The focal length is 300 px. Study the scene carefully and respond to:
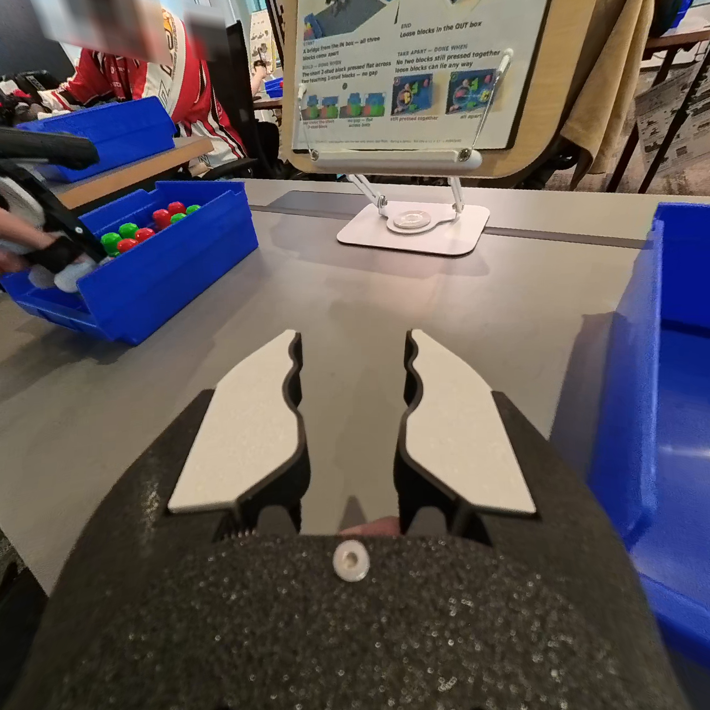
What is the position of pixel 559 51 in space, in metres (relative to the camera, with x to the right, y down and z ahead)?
(0.187, -0.278, 0.273)

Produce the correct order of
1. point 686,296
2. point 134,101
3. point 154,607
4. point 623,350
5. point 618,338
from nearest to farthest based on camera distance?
point 154,607
point 623,350
point 618,338
point 686,296
point 134,101

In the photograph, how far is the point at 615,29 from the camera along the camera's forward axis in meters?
0.961

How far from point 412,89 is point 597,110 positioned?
3.927 feet

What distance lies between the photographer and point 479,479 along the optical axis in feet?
0.218

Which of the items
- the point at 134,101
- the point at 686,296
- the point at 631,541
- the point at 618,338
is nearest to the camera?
the point at 631,541

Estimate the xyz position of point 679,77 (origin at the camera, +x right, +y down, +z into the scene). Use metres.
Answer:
(1.557, -1.332, 1.429)

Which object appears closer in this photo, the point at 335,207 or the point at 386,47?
the point at 386,47

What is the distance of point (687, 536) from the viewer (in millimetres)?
179

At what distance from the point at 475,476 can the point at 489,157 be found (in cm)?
36.5

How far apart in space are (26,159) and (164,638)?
45.3 centimetres

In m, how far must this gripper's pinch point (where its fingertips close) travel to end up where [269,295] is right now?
0.315

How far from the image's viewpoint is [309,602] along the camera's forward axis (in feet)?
0.146

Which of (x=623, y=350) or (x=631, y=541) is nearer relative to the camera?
(x=631, y=541)

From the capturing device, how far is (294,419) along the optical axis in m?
0.081

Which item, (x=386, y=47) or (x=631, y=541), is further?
(x=386, y=47)

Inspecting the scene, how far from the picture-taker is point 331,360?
1.050ft

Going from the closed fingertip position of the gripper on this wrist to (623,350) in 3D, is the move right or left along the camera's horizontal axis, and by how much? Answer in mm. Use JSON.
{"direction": "right", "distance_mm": 199}

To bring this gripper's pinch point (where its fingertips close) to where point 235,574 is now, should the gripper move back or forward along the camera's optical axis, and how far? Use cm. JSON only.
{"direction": "back", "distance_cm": 9.6}

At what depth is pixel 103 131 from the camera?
65.5 centimetres

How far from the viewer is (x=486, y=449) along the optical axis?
0.073m

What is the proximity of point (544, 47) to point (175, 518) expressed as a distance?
43.9cm

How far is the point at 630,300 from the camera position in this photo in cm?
24.5

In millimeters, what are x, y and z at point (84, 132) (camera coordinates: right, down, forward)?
(-575, -472, 633)

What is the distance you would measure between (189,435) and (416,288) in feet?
1.151

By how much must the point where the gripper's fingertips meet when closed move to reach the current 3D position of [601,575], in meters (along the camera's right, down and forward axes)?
(0.043, 0.048, -0.092)

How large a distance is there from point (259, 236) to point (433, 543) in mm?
607
